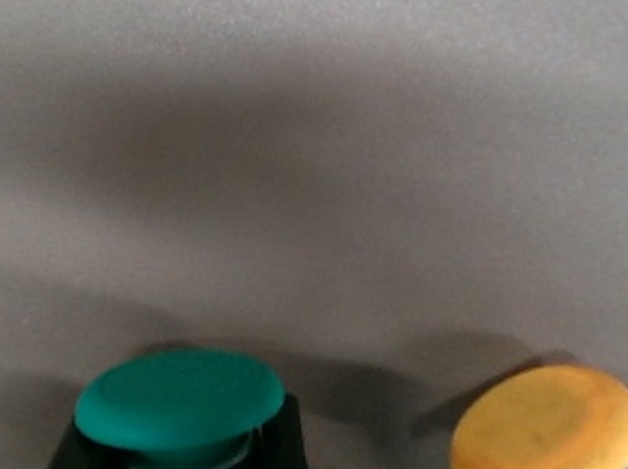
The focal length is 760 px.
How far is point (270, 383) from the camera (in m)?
0.141
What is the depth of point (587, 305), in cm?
16.3
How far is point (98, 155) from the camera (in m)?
0.161
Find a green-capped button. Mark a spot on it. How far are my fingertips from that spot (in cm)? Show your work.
Where the fingertips would meet: at (193, 442), depth ≈ 16.4 cm
Green-capped button: at (182, 405), depth ≈ 13.5 cm
Ahead = object depth - fingertip depth = 13.5 - 16.4 = -2.9 cm
Right of the fingertips ≈ 0.0 cm
Down from the fingertips ≈ -1.7 cm
Straight-line distance = √(ahead² + right² + down²) = √((-2.9)² + 0.0² + (-1.7)²) = 3.4 cm
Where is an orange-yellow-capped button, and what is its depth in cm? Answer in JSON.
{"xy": [550, 442], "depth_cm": 14.7}
